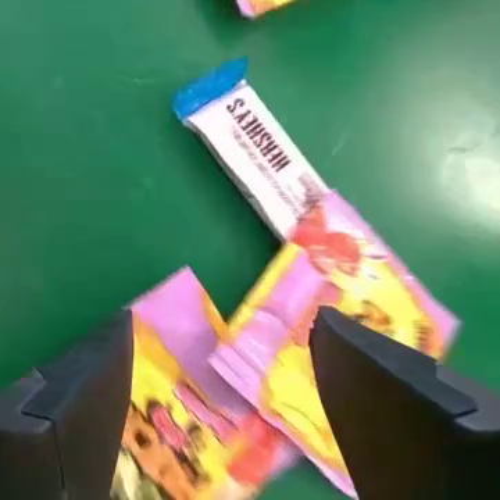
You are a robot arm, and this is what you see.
Approach-axis distance from fingertips to the yellow-and-pink candy packet at (335, 268), please. Answer in cm.
5.1 centimetres.

In the left-right direction, how far is the yellow-and-pink candy packet at (335, 268) from the fingers? Answer in cm.
Right by 4.3 centimetres.

